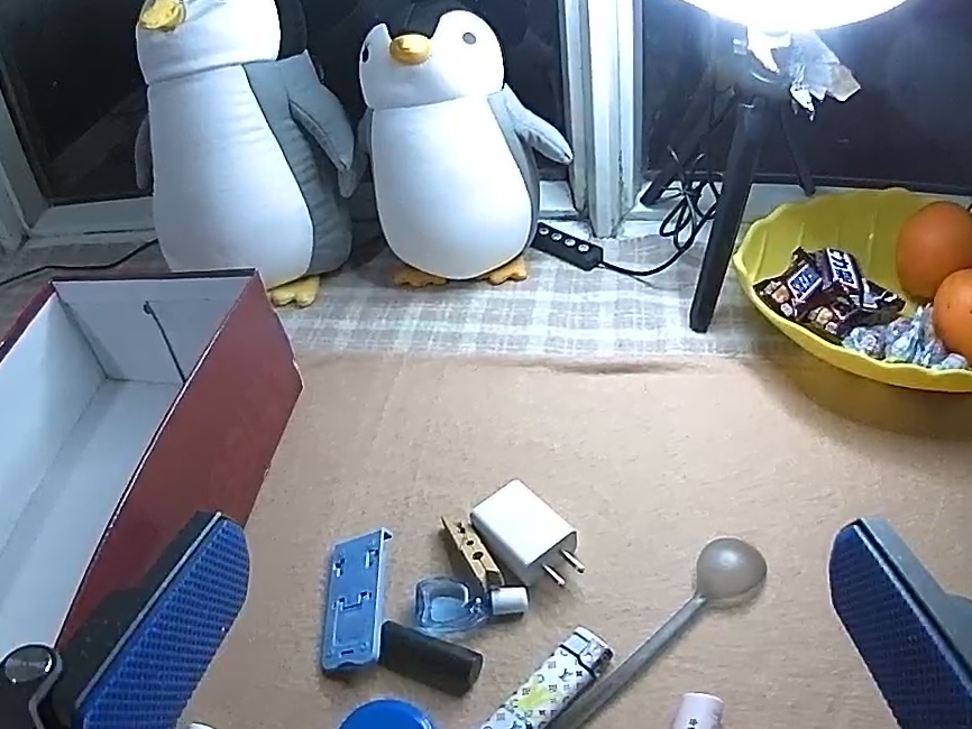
Tell me how long the white plug adapter is, end to end.
Answer: About 5.9 cm.
closer one? the patterned lighter at (574,666) / the white plug adapter
Answer: The patterned lighter.
What's the white plug adapter's width?
Answer: About 3.8 cm.
